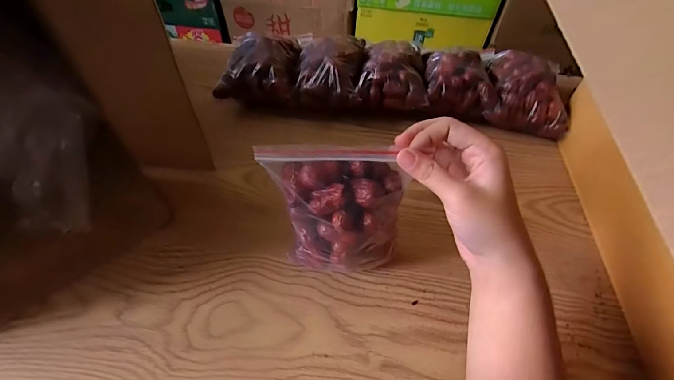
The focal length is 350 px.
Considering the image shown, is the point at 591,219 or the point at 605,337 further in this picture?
the point at 591,219

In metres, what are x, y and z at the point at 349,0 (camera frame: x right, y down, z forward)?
(0.038, -0.564, 1.043)

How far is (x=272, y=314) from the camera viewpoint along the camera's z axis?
0.351 m

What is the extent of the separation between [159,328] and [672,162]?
43.7 centimetres

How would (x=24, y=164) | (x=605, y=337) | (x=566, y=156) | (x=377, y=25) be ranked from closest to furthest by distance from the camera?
1. (x=605, y=337)
2. (x=24, y=164)
3. (x=566, y=156)
4. (x=377, y=25)

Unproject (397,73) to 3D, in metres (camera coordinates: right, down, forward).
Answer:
(0.087, -0.167, 0.501)

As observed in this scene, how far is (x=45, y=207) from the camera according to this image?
0.393 meters

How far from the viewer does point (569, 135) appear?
491 millimetres

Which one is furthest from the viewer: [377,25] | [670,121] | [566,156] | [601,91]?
[377,25]

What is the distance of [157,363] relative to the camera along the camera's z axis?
0.323m

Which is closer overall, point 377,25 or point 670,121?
point 670,121

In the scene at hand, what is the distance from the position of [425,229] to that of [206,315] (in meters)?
0.259

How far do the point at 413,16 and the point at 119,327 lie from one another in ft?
3.501

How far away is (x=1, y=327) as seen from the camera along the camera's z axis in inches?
13.20

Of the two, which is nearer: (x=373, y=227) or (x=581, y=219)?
(x=373, y=227)

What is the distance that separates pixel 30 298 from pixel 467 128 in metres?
0.446

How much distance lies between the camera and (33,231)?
382 mm

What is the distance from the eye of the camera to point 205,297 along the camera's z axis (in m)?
0.361

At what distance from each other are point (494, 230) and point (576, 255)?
0.227 metres

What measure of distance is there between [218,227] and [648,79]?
0.422 meters

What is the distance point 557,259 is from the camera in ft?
1.318

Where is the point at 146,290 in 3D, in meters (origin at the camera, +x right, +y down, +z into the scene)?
(-0.199, 0.105, 0.365)

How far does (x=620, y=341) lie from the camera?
34.4 cm
